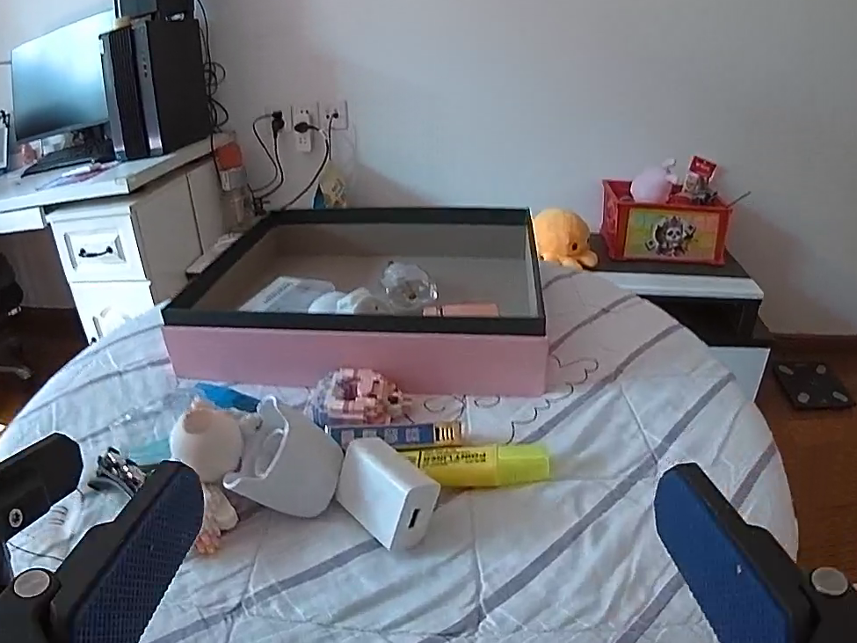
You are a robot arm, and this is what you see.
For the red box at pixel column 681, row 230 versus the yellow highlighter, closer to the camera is the yellow highlighter.
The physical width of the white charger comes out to 55 millimetres.
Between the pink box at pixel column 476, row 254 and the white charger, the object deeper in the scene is the pink box.
